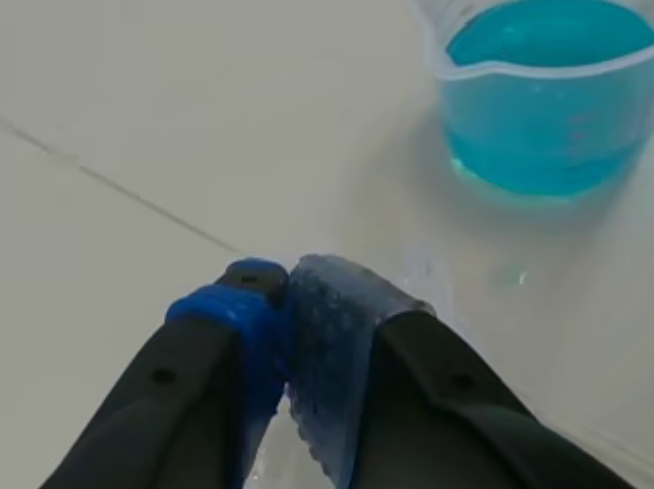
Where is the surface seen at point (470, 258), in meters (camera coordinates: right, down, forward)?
(0.052, 0.005, 0.305)

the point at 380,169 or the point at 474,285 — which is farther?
the point at 380,169

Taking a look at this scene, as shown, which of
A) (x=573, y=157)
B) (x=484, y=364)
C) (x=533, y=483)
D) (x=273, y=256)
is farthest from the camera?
(x=273, y=256)

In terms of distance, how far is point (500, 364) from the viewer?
0.28m

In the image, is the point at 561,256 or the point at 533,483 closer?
the point at 533,483

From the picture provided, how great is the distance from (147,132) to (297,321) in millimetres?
271

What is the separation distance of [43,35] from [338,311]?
35.6 cm

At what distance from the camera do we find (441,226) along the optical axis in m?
0.31

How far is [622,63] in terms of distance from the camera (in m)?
0.25

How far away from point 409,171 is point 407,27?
0.243 feet

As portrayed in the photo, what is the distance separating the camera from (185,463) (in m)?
0.07

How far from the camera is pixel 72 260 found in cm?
33.4

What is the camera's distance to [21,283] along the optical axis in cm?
33.4

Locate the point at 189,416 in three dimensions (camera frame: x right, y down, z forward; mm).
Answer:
(-13, 16, 73)

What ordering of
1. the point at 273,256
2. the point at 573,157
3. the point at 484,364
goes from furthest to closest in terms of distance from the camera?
the point at 273,256 > the point at 573,157 > the point at 484,364

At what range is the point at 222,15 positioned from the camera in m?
0.38

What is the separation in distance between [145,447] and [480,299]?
0.24m

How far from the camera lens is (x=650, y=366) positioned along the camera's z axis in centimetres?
27.6

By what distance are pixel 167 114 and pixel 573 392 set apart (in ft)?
0.68

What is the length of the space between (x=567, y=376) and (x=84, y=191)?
21.3 cm

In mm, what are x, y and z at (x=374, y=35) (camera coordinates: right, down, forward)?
(20, -92, 361)

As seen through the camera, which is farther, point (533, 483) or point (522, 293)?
point (522, 293)

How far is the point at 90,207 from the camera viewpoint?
345mm
